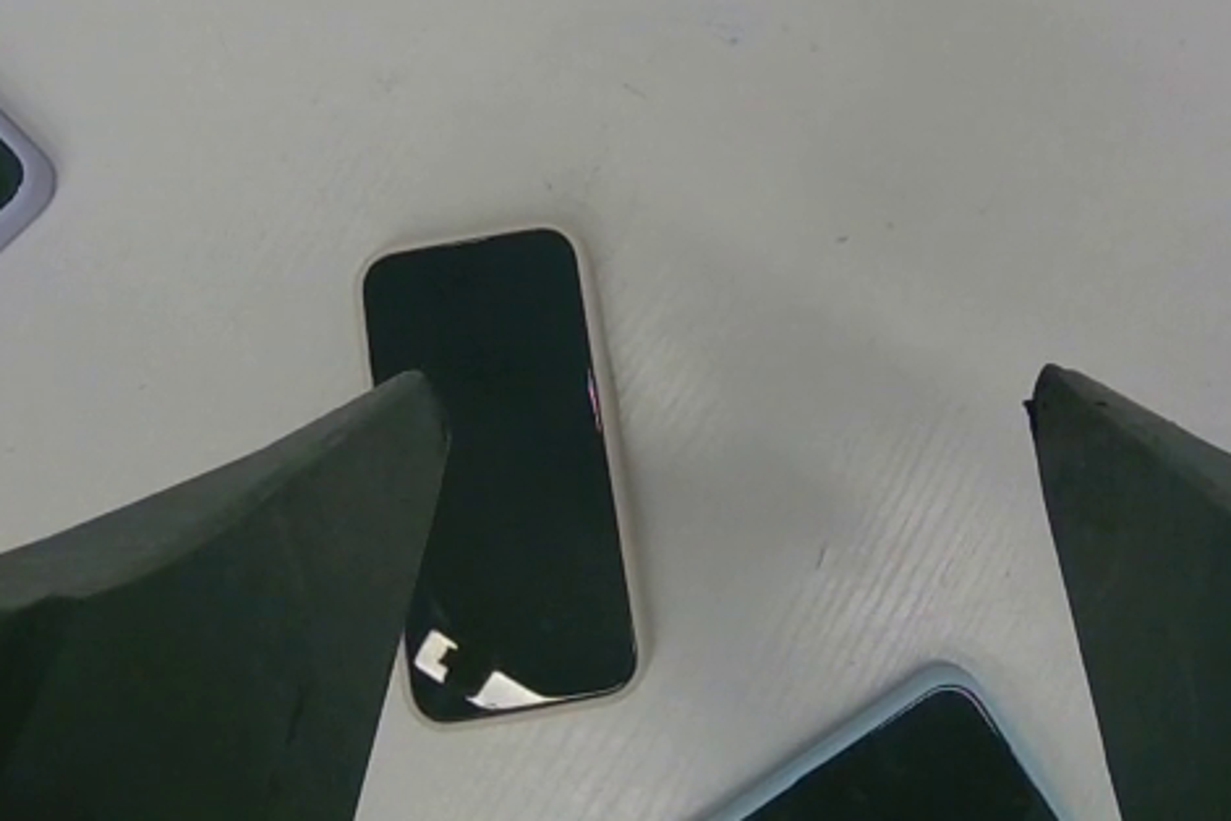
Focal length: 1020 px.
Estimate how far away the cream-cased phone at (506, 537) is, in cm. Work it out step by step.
Actual size ≈ 14.5 cm
Edge pixels: (465, 240), (530, 706)
Apparent size = √((530 − 465)² + (706 − 240)²) = 471 px
Distance from the camera = focal length × actual size / apparent size = 1020 × 14.5 / 471 = 31.4 cm
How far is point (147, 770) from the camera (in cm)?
7.7
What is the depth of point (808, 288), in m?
0.336
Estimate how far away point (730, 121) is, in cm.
34.4
